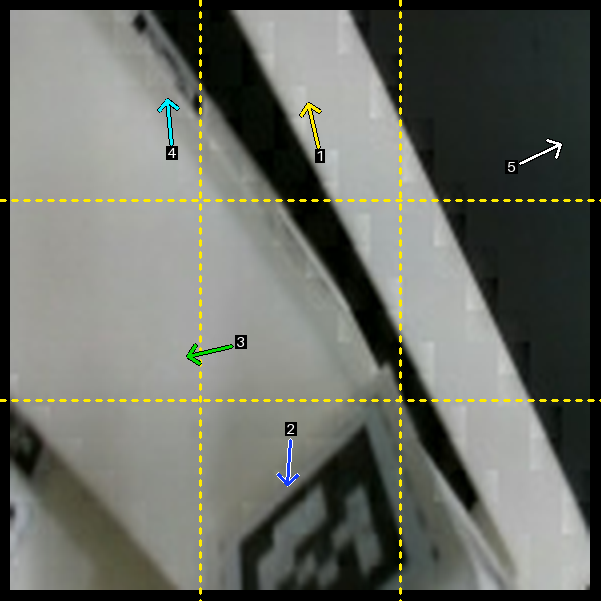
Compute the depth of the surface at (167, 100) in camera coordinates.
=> About 84 millimetres
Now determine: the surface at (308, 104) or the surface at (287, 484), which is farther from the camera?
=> The surface at (308, 104)
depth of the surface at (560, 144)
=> About 197 millimetres
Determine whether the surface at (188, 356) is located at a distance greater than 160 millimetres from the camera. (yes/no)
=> No
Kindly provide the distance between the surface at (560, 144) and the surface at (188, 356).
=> About 150 millimetres
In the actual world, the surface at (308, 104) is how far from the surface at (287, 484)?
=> About 77 millimetres
